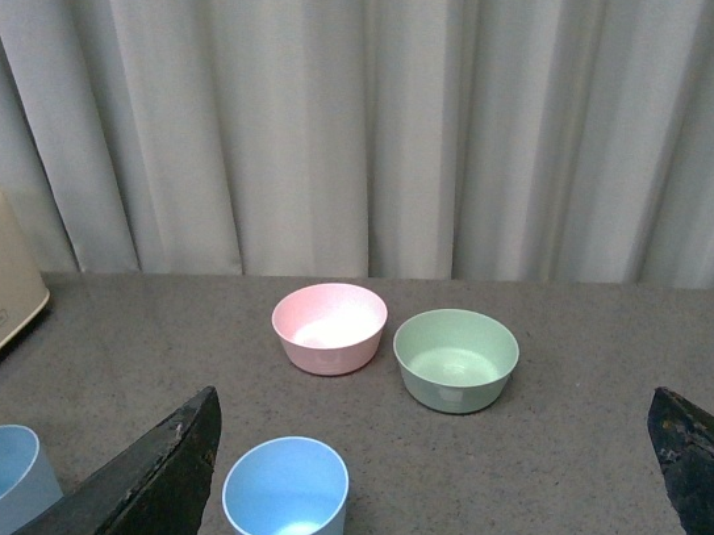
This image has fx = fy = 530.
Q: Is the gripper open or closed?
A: The gripper is open.
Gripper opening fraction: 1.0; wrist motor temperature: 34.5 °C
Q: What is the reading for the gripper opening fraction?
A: The gripper opening fraction is 1.0.
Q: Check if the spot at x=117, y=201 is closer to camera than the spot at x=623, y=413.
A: no
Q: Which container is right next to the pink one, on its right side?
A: The green container is next to the pink one.
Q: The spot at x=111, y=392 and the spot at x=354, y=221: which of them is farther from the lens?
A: The spot at x=354, y=221 is the more distant one.
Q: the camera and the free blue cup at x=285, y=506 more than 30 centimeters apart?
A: yes
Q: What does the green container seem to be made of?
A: Smooth plastic
